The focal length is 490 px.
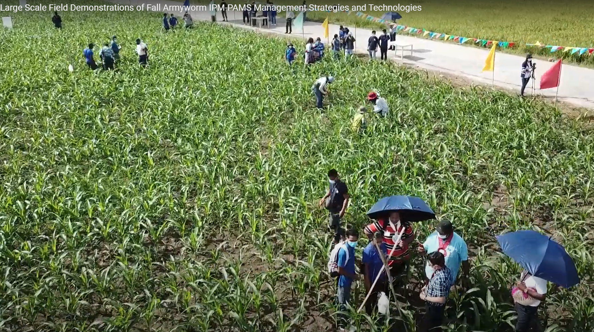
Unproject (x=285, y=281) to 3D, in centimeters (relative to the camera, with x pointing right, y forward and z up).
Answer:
(-15, 621, -145)

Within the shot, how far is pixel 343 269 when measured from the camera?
4.93m

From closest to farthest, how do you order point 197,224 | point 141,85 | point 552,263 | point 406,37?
point 552,263, point 197,224, point 141,85, point 406,37

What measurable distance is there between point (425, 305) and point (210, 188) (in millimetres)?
4256

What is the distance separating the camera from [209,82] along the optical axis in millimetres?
14156

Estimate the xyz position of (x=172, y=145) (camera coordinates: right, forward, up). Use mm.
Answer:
(-2591, 10320, 434)

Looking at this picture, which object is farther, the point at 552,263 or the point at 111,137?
the point at 111,137

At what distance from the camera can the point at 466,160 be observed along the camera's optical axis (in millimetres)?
8859

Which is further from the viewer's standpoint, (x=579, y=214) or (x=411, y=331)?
(x=579, y=214)

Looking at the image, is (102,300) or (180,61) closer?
(102,300)

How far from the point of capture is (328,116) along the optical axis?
11.5 m

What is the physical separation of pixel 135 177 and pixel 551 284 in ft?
21.3

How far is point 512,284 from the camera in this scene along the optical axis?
5.73m

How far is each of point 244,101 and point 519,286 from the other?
29.5ft

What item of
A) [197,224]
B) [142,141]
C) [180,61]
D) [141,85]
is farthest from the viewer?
[180,61]

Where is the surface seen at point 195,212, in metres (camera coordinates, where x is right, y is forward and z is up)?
(-1.47, 7.14, -0.68)

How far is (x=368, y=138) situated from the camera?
387 inches

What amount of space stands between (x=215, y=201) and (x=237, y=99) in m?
5.25

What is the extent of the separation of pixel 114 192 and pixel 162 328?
3.13 meters

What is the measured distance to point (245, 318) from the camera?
545 centimetres

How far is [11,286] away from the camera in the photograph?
5.64 meters

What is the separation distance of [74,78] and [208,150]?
7284mm

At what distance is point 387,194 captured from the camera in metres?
7.76
